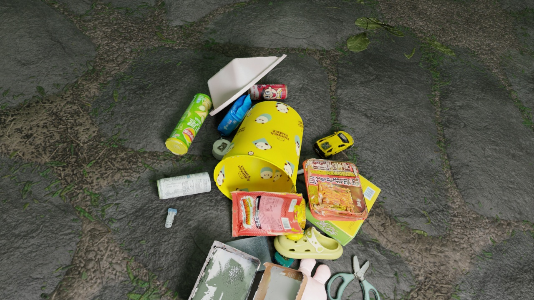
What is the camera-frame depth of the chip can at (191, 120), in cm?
121.3
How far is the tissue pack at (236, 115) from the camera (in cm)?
120.9
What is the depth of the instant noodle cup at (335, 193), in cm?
104.6
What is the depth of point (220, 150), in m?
1.181
